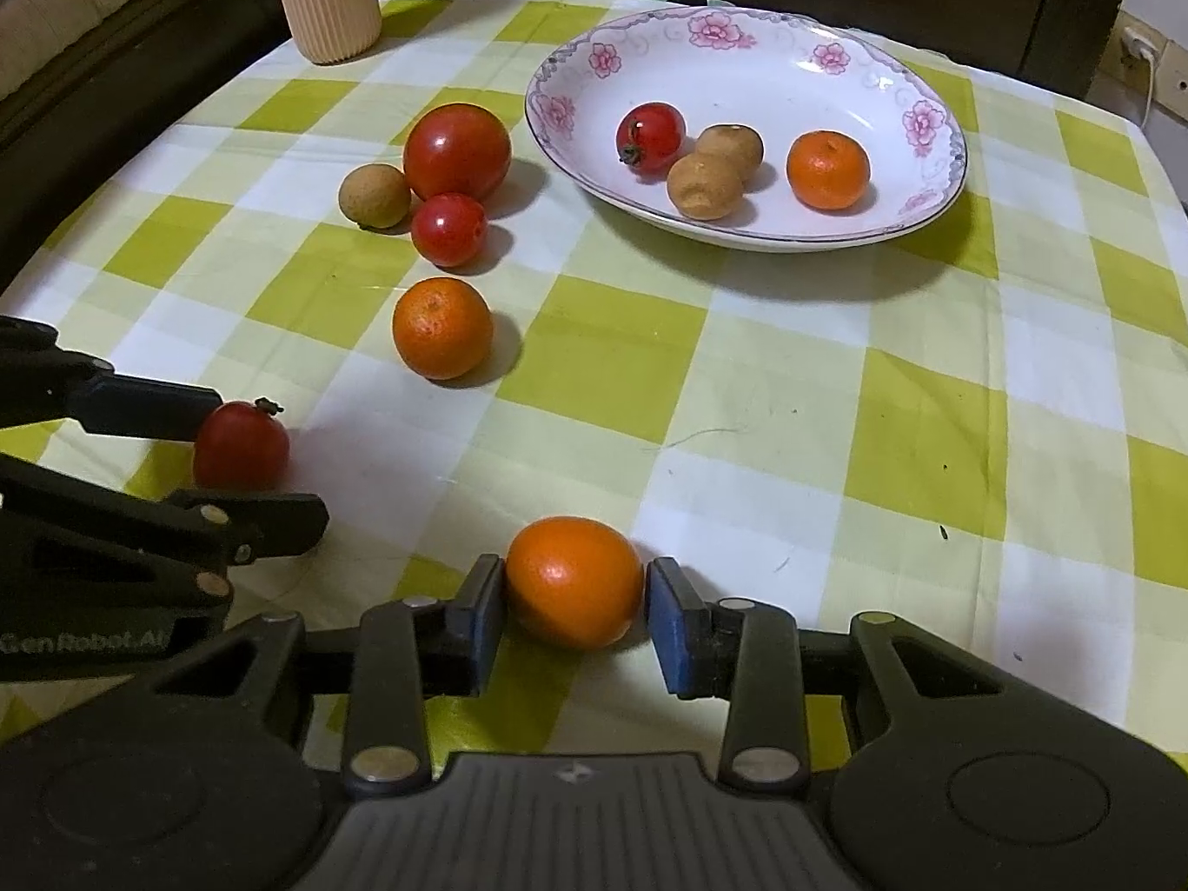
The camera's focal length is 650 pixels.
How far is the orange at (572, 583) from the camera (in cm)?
13.9
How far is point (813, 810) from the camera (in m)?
0.051
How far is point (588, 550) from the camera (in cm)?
13.4
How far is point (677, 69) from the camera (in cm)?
28.3
